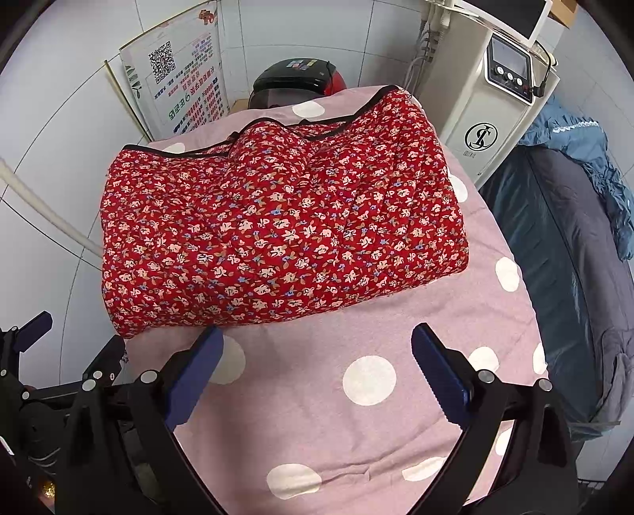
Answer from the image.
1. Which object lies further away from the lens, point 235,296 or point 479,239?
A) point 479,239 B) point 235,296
A) point 479,239
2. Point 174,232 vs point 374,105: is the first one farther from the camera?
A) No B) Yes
A) No
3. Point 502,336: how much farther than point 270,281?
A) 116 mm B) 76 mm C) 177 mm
B) 76 mm
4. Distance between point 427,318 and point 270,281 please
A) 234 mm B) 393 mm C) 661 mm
A) 234 mm
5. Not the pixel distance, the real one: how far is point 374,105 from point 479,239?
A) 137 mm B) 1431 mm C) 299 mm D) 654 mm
C) 299 mm
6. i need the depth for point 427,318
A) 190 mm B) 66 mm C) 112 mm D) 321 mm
D) 321 mm
